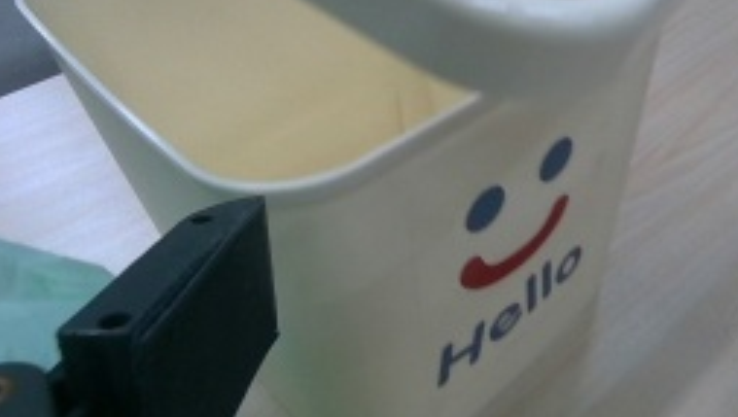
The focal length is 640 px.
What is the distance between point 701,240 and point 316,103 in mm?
189

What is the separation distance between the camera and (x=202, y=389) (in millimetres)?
79

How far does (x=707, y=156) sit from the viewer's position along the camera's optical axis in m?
0.314

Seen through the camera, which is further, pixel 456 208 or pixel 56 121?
pixel 56 121

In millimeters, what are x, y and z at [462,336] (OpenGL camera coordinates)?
(29, -39, -192)

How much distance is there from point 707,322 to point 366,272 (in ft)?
0.572

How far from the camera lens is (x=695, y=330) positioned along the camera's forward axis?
0.244 m

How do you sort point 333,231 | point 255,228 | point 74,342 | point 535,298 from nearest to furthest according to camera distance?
point 74,342, point 255,228, point 333,231, point 535,298

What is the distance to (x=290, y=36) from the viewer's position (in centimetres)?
27.3

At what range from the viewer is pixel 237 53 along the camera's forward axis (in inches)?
10.37

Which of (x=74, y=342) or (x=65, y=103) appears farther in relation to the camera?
(x=65, y=103)

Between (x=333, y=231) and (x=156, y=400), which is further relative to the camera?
(x=333, y=231)

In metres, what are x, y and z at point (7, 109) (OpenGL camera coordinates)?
(-0.229, 0.064, -0.441)

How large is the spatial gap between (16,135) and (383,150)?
364mm

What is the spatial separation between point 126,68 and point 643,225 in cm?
22.9

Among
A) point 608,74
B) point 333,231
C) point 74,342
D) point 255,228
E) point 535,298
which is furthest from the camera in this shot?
point 535,298

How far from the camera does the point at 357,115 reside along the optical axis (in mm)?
312

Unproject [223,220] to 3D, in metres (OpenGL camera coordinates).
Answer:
(-0.019, -0.001, -0.090)

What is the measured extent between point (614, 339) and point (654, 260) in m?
0.048

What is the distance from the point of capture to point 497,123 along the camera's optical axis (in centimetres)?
14.2

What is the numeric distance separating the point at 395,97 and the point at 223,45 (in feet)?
0.303

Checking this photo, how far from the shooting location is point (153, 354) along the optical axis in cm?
6.9

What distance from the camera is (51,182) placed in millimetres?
376
